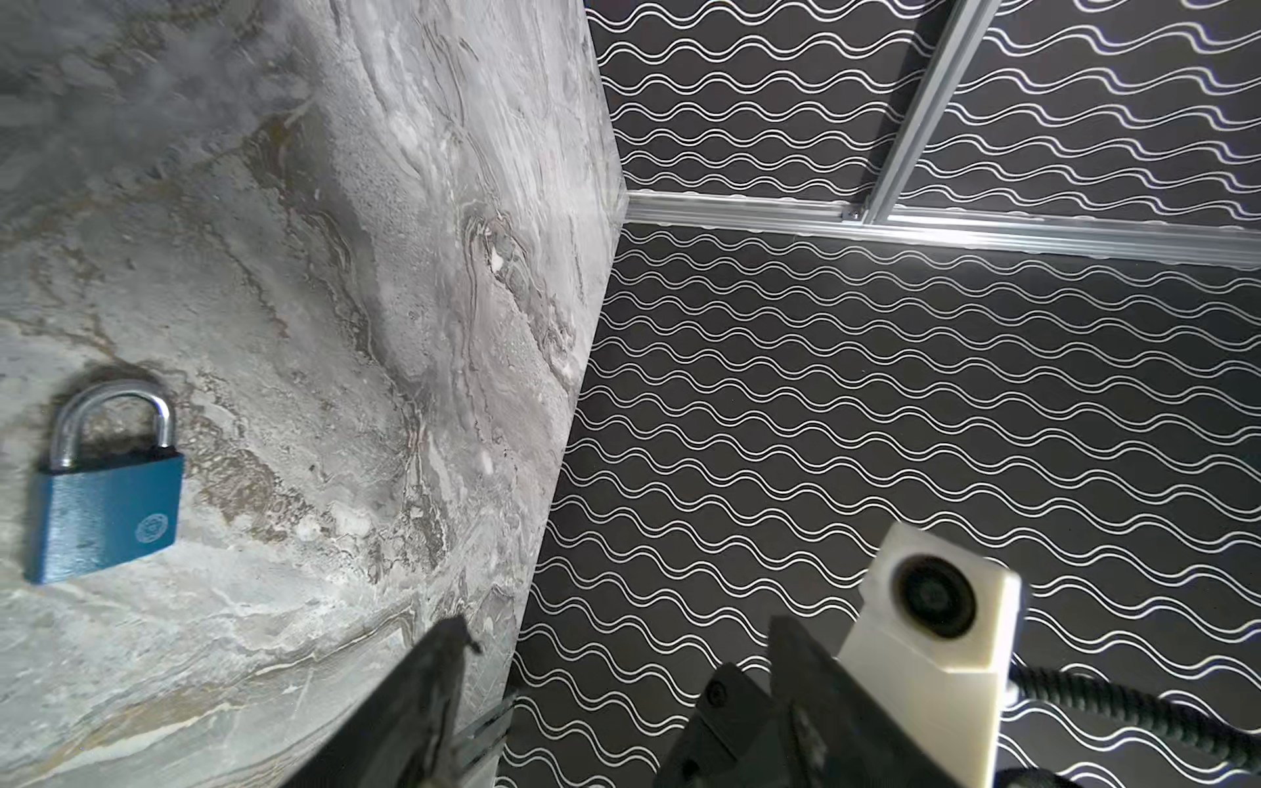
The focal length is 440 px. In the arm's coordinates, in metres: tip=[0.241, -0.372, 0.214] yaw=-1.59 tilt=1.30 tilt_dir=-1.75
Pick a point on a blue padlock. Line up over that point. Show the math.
Blue padlock: at (107, 504)
Going straight down, the gripper lands: left of the picture
Gap right in the picture ≈ 0.005 m
Gap up in the picture ≈ -0.032 m
Picture right, in the arm's axes = (cos(yaw), sin(yaw)) = (cos(-1.59), sin(-1.59)) = (-0.019, -1.000)
Picture up, in the arm's axes = (-sin(yaw), cos(yaw)) = (1.000, -0.019)
Move = gap right × picture right + gap up × picture up = 0.005 × (-0.019, -1.000) + (-0.032) × (1.000, -0.019) = (-0.032, -0.004) m
New position = tip + move = (0.241, -0.372) + (-0.032, -0.004) = (0.209, -0.376) m
Distance to move = √((-0.032)² + (-0.004)²) = 0.032 m
Already lined up (within 0.02 m)? 0.032 ≥ 0.02, so no
